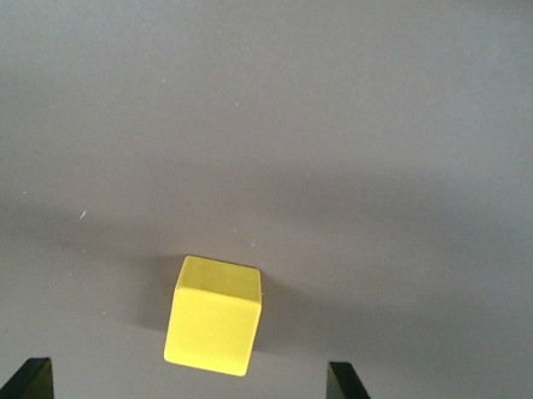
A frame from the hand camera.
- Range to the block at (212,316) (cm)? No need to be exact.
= 26
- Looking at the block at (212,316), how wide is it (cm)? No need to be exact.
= 5
